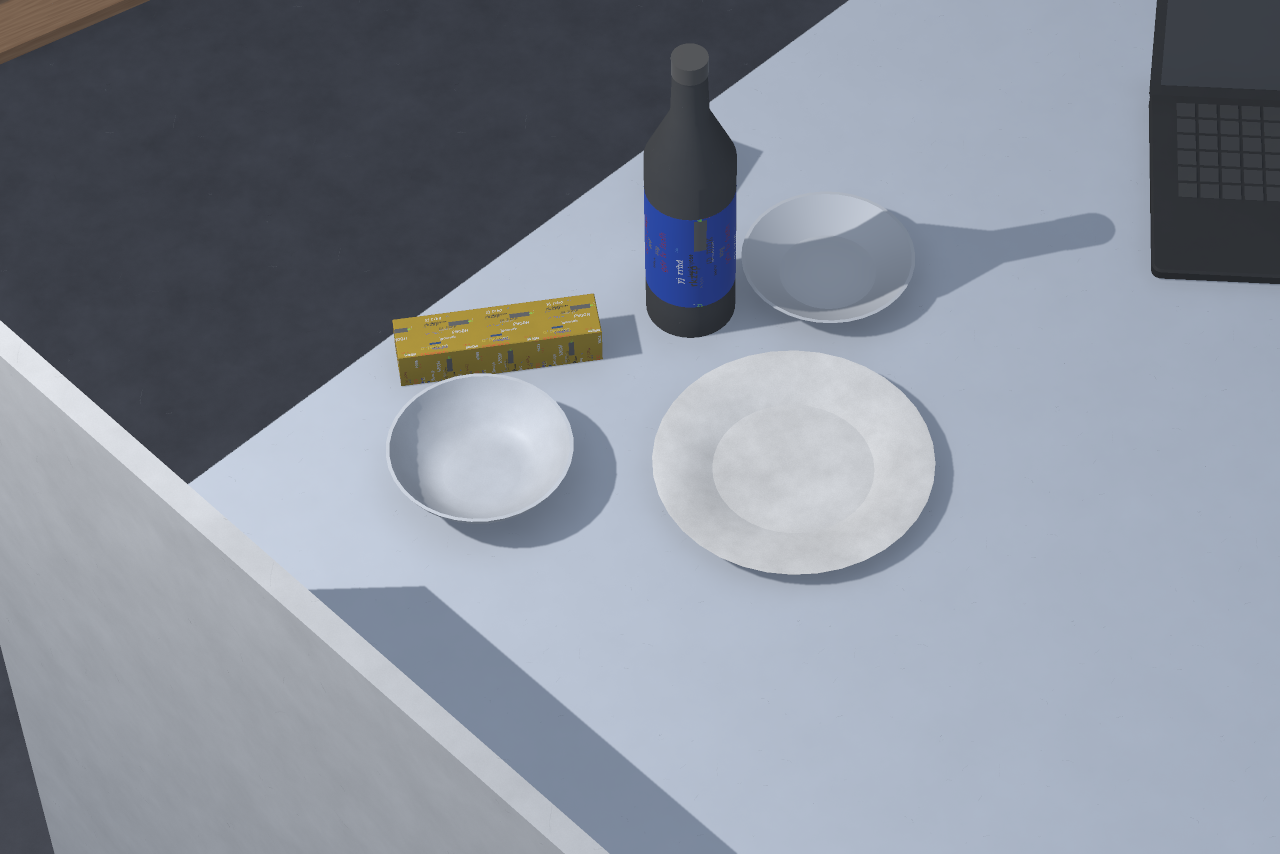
Operator: Estimate the distance that separates the plate seen at 828,257 and pixel 1210,58.
Robot: 0.39 m.
Operator: What depth does the camera see the plate seen at 828,257 at?
Robot: 3.18 m.
Operator: How far does the bowl seen at 479,448 lie from the point of view of this shot?
Robot: 3.05 m.
